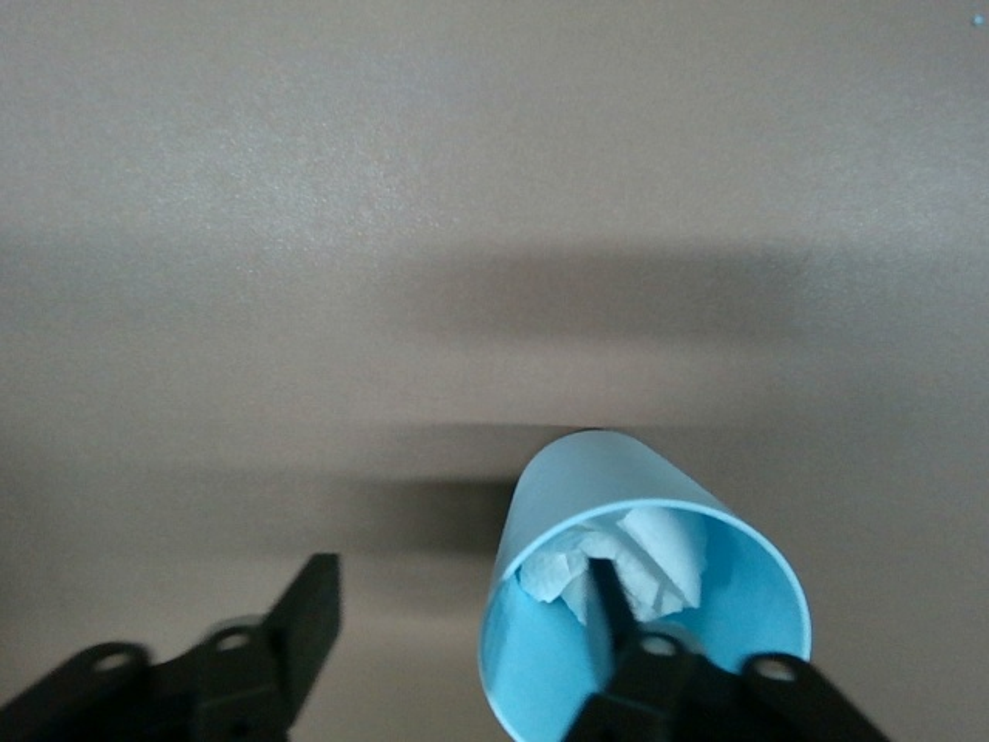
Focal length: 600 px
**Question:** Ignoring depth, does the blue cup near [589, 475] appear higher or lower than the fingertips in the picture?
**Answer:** Higher

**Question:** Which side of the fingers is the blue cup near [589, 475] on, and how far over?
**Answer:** Right: 3.4 cm

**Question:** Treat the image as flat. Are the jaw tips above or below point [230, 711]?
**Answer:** Above

